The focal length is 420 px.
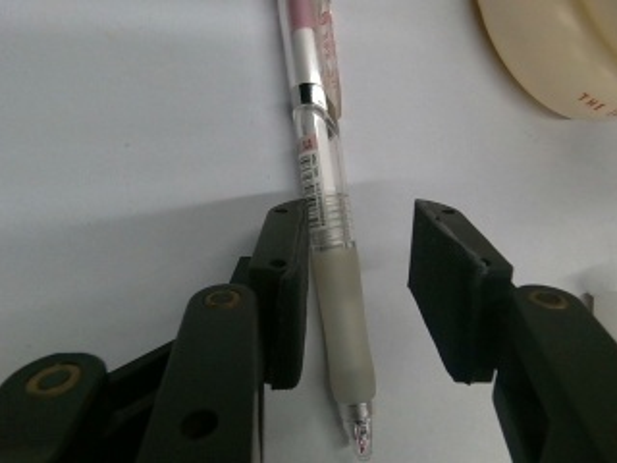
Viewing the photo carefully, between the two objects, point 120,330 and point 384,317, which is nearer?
point 120,330

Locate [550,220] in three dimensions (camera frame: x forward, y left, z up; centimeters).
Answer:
(15.7, -9.4, 0.4)

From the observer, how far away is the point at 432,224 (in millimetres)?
82

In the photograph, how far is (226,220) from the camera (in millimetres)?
104

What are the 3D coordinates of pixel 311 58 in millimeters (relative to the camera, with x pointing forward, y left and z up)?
(109, -1, 45)

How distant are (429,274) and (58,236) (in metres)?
0.076

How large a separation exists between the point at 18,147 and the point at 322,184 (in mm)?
66

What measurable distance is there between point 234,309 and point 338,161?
0.055 m

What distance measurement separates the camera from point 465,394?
5.13 inches

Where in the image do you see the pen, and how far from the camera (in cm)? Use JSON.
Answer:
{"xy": [328, 240], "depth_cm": 10.7}

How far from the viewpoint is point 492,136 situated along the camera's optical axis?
5.84 inches

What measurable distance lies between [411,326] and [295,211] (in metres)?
0.057

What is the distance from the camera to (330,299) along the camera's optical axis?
4.18 inches

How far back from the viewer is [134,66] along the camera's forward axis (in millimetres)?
99

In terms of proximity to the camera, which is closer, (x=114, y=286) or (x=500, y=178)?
(x=114, y=286)

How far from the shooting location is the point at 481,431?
0.432 feet

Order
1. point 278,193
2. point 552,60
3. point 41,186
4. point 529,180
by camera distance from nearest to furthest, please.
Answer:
point 41,186, point 278,193, point 552,60, point 529,180

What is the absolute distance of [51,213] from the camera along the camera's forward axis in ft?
0.291
